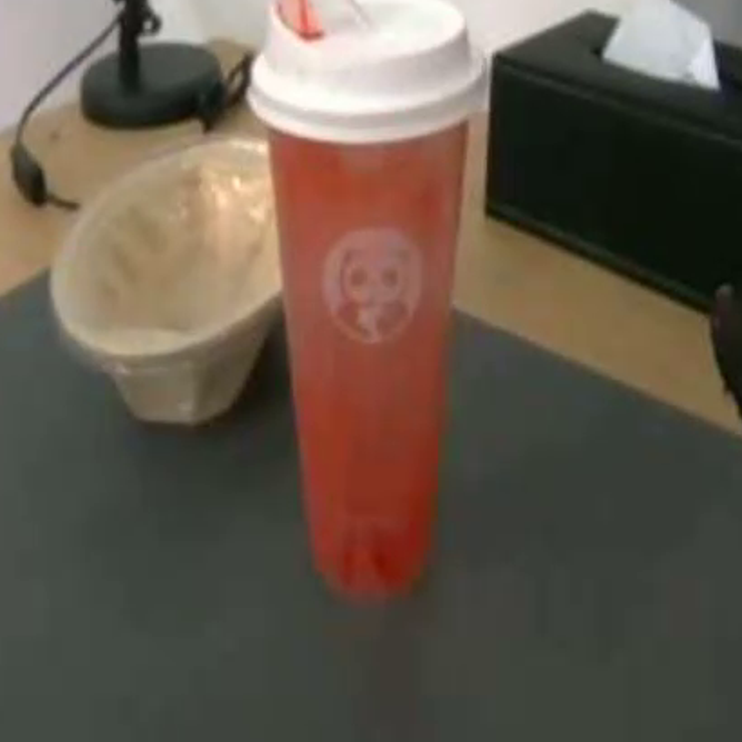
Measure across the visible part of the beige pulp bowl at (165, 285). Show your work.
Physical span ≈ 15.2 cm
Edge pixels: (155, 157), (176, 423)
Span in the image = √((176 − 155)² + (423 − 157)²) = 267 px
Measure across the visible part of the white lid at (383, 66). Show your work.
Physical span ≈ 8.4 cm
Edge pixels: (254, 66), (485, 66)
Span in the image = 485 − 254 = 231 px
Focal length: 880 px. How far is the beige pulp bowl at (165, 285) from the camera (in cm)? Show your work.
Depth = focal length × physical span ÷ span in the image = 880 × 15.2 ÷ 267 = 50.1 cm
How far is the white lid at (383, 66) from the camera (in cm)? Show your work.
Depth = focal length × physical span ÷ span in the image = 880 × 8.4 ÷ 231 = 32.0 cm
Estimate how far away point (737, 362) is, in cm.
11.7
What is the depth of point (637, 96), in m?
0.55
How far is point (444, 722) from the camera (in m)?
0.35
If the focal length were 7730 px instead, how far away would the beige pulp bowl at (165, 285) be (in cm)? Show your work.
Depth = focal length × physical span ÷ span in the image = 7730 × 15.2 ÷ 267 = 440.1 cm
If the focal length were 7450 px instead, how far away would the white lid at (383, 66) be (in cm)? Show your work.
Depth = focal length × physical span ÷ span in the image = 7450 × 8.4 ÷ 231 = 270.9 cm
